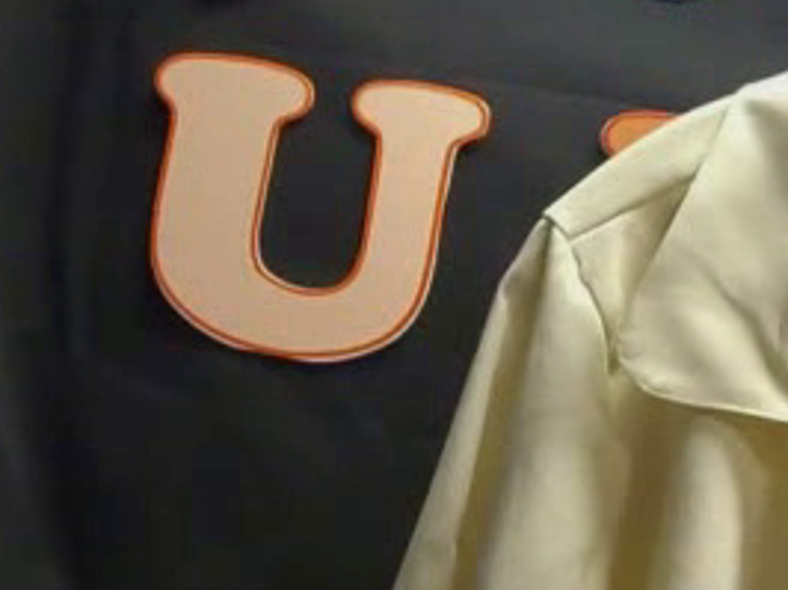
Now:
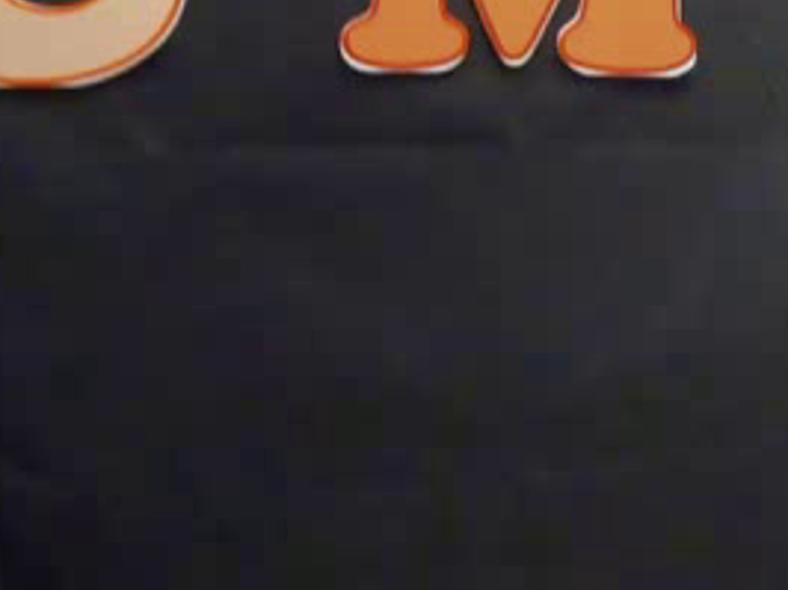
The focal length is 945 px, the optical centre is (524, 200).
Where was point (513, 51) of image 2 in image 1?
hidden
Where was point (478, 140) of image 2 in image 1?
hidden
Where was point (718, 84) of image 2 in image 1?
out of view
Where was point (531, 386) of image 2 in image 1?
out of view
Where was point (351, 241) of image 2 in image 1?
hidden
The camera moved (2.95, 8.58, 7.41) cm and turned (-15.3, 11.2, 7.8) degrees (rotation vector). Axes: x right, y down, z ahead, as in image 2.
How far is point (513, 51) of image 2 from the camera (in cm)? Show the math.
In image 1: hidden, so can't triangulate
Estimated depth ≈ 82.9 cm
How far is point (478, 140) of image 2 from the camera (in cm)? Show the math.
In image 1: hidden, so can't triangulate
Estimated depth ≈ 83.4 cm
